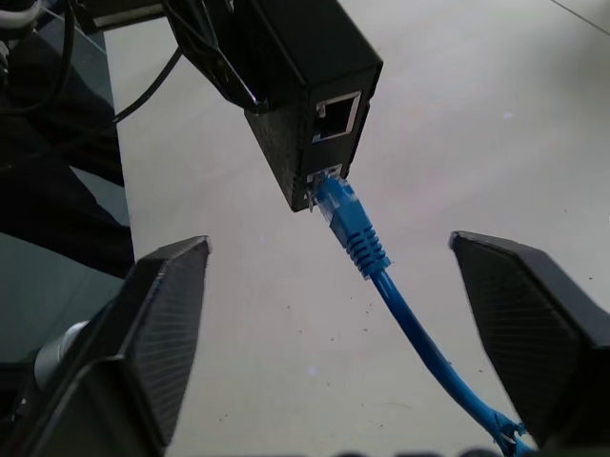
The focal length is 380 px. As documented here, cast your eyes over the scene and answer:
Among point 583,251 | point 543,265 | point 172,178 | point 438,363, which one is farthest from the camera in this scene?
point 172,178

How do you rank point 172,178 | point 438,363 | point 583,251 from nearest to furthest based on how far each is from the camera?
point 438,363
point 583,251
point 172,178

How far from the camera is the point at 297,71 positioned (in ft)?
0.279

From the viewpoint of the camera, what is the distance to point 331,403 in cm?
19.9

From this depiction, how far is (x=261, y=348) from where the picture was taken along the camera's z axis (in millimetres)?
223

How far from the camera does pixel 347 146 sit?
10.6cm

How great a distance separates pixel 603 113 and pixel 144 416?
0.303 meters

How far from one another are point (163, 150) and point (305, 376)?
0.774ft

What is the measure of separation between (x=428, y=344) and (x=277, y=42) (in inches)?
3.35

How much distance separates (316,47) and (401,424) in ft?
0.580

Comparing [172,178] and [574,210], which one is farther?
[172,178]

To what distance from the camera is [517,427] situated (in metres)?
0.088

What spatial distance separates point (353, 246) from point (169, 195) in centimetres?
24.0

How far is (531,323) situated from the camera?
0.070 metres

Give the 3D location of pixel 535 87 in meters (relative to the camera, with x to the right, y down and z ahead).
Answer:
(0.166, -0.100, 0.262)

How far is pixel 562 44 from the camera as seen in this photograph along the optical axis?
272 mm

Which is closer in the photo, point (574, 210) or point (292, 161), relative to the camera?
point (292, 161)

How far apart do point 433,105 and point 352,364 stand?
191mm

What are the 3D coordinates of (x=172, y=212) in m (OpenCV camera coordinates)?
(-0.102, -0.012, 0.301)

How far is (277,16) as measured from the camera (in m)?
0.090

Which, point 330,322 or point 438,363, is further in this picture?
point 330,322

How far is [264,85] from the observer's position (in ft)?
0.335

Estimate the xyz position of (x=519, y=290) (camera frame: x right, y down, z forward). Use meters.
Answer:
(0.043, 0.012, 0.073)
